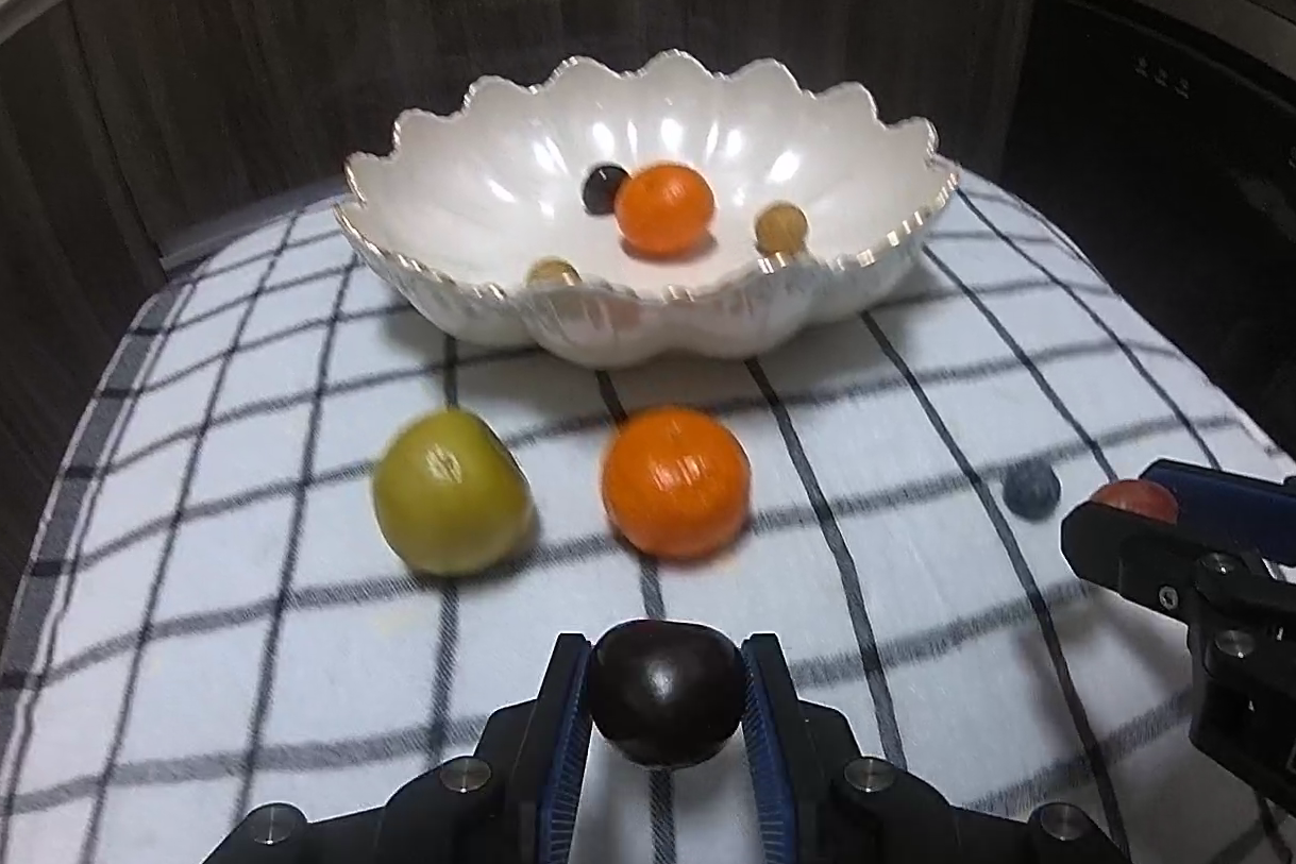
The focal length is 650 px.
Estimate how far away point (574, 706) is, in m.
0.10
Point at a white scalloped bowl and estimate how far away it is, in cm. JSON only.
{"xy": [474, 193], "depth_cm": 32.6}
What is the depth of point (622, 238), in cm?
31.3
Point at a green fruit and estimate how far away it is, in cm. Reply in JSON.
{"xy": [451, 501], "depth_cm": 17.1}
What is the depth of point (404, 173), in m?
0.29
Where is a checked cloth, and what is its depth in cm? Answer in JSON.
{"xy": [221, 640], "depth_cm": 17.6}
